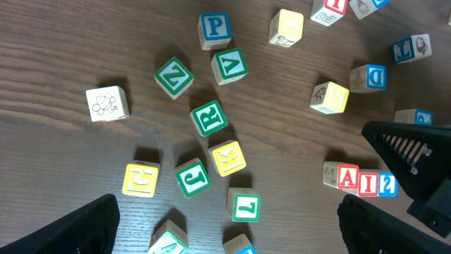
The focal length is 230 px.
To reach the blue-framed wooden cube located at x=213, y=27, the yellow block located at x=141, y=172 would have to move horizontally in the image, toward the right.
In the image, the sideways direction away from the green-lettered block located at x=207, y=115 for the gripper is right.
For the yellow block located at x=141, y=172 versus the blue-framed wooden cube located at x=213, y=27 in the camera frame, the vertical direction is down.
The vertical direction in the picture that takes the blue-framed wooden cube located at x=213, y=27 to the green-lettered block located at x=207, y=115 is down.
